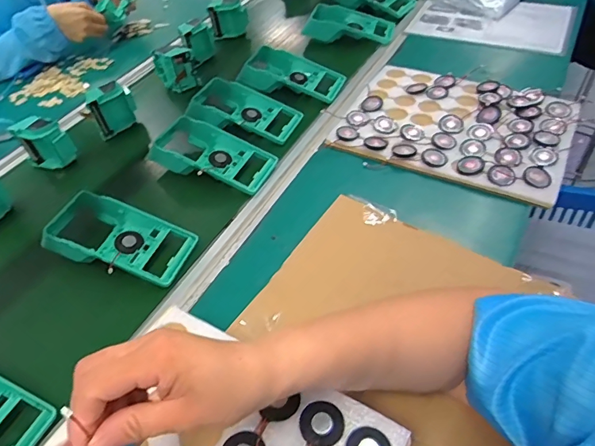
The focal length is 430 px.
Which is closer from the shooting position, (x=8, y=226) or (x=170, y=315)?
(x=170, y=315)

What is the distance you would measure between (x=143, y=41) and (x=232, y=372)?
3.293 ft

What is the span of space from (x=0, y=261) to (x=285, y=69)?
0.590m

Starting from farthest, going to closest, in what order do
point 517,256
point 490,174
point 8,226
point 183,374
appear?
point 517,256 → point 8,226 → point 490,174 → point 183,374

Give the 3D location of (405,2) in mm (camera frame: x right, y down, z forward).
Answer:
(253, -521, 1013)

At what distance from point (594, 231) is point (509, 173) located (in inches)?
17.76

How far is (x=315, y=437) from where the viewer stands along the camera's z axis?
12.88 inches

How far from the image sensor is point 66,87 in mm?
915

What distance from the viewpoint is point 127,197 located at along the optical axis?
2.627 feet

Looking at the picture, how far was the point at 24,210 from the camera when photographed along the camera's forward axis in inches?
27.39

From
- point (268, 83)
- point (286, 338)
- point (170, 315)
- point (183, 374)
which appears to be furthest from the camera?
point (268, 83)

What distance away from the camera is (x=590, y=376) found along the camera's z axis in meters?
0.264

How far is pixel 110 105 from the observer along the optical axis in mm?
752

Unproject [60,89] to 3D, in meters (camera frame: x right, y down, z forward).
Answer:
(-0.497, -0.279, 0.913)

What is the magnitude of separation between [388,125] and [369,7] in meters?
0.489

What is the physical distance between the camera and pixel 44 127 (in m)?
0.687

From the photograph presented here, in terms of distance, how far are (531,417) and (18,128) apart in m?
0.766

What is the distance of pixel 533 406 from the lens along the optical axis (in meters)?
0.296

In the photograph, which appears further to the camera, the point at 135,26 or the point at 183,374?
the point at 135,26

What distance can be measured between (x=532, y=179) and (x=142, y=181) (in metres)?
0.647

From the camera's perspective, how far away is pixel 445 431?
0.382 meters

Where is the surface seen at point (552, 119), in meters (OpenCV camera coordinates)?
(0.393, -0.159, 0.659)

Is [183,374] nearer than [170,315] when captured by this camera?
Yes
